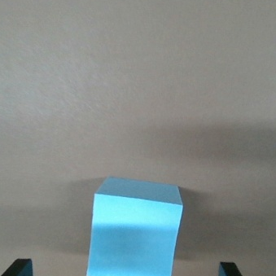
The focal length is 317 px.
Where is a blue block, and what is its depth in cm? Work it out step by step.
Pixel: (133, 235)
Edge pixels: (91, 226), (177, 238)
Apparent size = √((177 - 91)² + (238 - 226)²) = 87 px
Actual size ≈ 5.5 cm
Distance from the camera = focal length × actual size / apparent size = 317 × 5.5 / 87 = 20.0 cm
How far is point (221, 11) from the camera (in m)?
0.246
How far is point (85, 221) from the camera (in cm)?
27.0
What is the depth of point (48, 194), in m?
0.269
